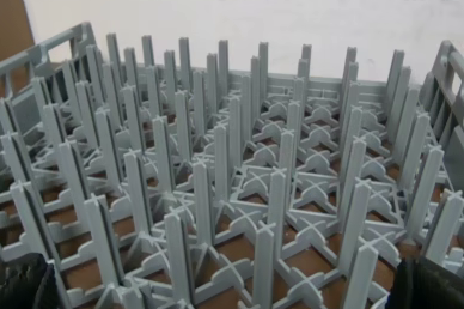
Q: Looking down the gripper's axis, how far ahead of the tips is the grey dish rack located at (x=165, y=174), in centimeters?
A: I'd say 23.0 centimeters.
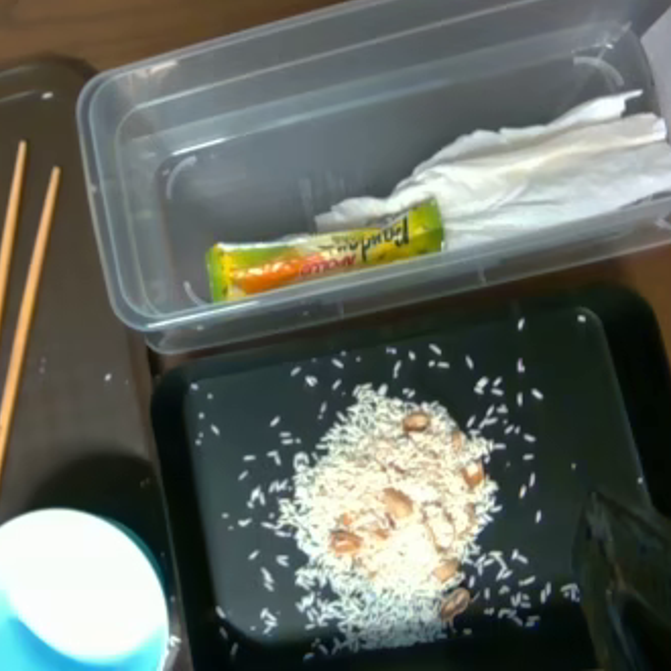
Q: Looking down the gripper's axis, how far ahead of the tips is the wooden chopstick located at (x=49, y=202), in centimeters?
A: I'd say 34.0 centimeters.
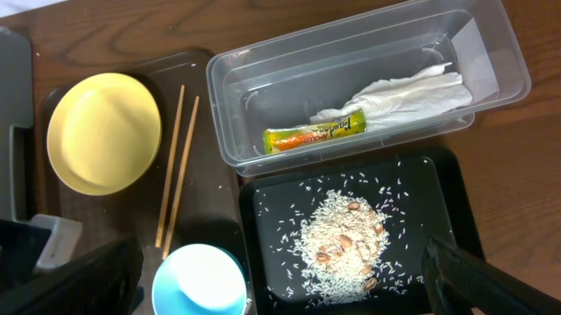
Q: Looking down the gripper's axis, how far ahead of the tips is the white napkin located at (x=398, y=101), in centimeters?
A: I'd say 28.9 centimeters.
